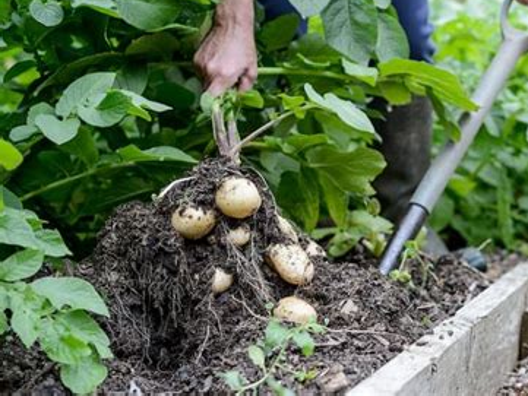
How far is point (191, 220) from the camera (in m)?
1.69
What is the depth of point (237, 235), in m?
1.71
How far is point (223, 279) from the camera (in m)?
1.69
